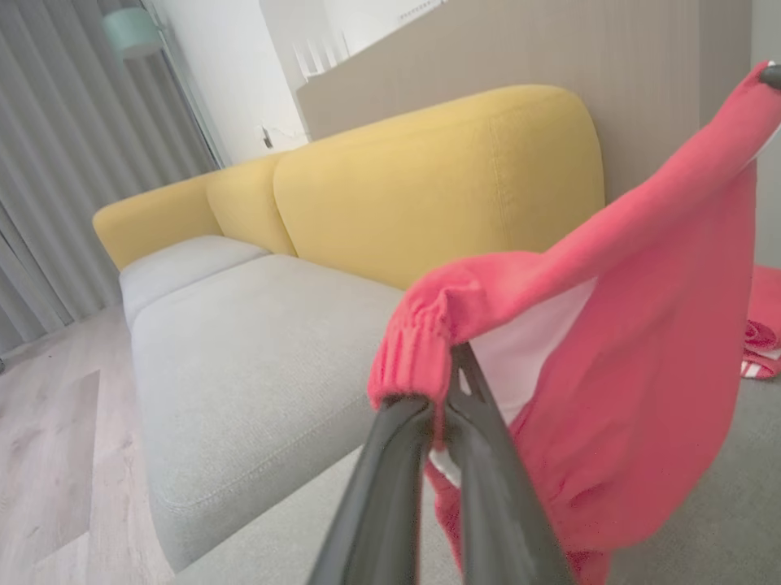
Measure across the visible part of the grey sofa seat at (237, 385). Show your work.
Real size ≈ 52.3 cm
Edge pixels: (145, 450), (381, 285)
Size in pixels = √((381 - 145)² + (450 - 285)²) = 288 px
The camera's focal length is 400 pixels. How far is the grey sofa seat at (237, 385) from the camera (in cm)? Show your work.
Depth = focal length × real size / size in pixels = 400 × 52.3 / 288 = 72.6 cm
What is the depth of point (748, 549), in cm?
24.6
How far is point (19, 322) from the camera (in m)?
2.60
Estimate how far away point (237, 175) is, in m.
1.73
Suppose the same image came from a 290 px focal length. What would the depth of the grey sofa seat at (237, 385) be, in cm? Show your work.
Depth = focal length × real size / size in pixels = 290 × 52.3 / 288 = 52.7 cm
